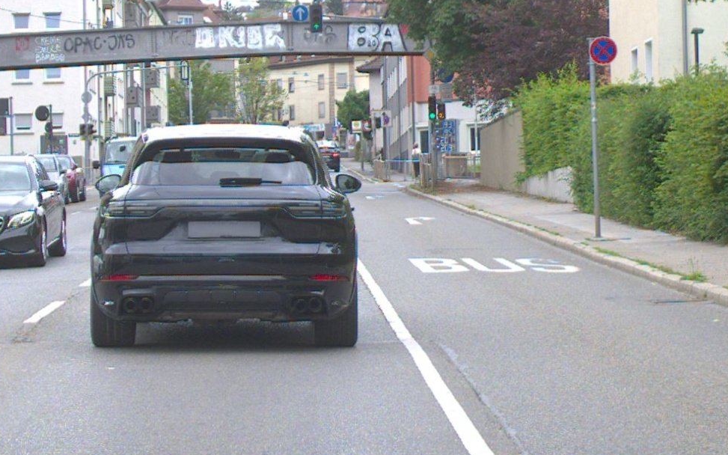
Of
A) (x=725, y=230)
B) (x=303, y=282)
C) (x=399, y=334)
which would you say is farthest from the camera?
(x=725, y=230)

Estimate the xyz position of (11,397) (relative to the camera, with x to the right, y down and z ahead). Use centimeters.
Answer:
(-212, 101, 1539)

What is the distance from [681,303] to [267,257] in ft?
26.0

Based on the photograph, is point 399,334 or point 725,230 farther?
point 725,230

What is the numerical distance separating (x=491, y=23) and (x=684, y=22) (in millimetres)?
15585

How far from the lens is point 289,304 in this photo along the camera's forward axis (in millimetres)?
17806

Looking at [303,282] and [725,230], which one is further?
[725,230]

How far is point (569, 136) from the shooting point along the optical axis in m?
61.6

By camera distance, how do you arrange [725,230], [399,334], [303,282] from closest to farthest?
[303,282] → [399,334] → [725,230]

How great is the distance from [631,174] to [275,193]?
26.8m

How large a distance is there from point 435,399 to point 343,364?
8.69 ft

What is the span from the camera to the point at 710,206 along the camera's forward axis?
3568 cm

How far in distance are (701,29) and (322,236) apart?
4174 centimetres

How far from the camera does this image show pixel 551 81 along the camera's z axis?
67886mm

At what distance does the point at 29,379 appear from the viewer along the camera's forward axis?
16.4 meters

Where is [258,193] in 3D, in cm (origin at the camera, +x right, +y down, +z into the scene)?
(-73, -23, 1778)

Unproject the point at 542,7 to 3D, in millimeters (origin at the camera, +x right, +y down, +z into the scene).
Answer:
(5055, -6209, 72641)

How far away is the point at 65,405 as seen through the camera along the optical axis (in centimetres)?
1493

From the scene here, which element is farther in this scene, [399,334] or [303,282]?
[399,334]

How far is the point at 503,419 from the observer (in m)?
14.2

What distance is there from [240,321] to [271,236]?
0.64 m

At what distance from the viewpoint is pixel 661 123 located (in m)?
40.2

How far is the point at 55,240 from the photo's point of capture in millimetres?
33522
